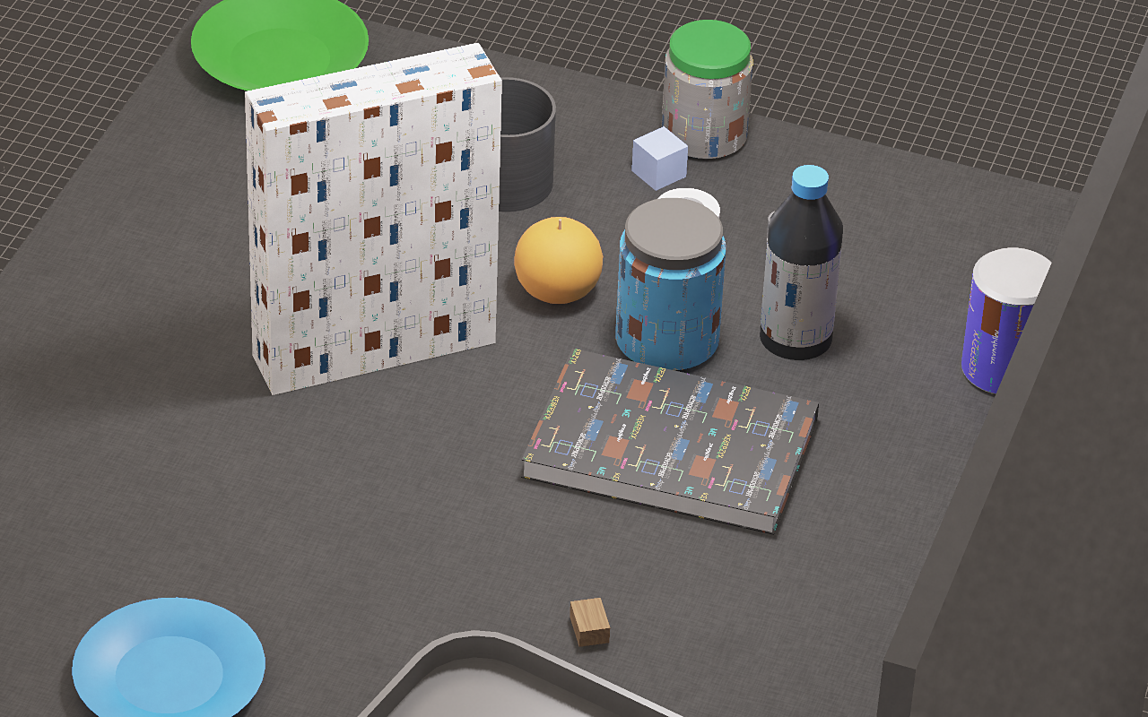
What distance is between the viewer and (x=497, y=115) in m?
3.253

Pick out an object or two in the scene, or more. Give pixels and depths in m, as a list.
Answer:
- book [671,441]: 3.302 m
- can [999,312]: 3.326 m

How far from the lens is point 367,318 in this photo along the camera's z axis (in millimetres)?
3343

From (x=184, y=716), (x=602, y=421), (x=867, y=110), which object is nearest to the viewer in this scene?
(x=184, y=716)

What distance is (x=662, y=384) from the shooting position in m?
3.355

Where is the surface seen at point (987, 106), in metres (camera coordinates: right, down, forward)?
(0.544, -0.333, 5.233)

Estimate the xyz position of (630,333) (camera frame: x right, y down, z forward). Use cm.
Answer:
(4.8, -2.1, 338.3)

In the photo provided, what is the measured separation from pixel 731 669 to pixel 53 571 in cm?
55.1

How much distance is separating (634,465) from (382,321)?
0.254 m

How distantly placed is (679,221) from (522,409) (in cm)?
20.6

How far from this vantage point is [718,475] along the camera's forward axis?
327.2cm

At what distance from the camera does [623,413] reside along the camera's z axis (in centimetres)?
332.6

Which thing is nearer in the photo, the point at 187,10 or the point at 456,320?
the point at 456,320

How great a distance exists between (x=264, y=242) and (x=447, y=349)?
21.9cm

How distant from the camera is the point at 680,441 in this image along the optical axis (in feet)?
10.833

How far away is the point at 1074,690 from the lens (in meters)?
3.265

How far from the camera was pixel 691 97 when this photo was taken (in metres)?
3.569

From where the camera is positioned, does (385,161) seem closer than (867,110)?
Yes
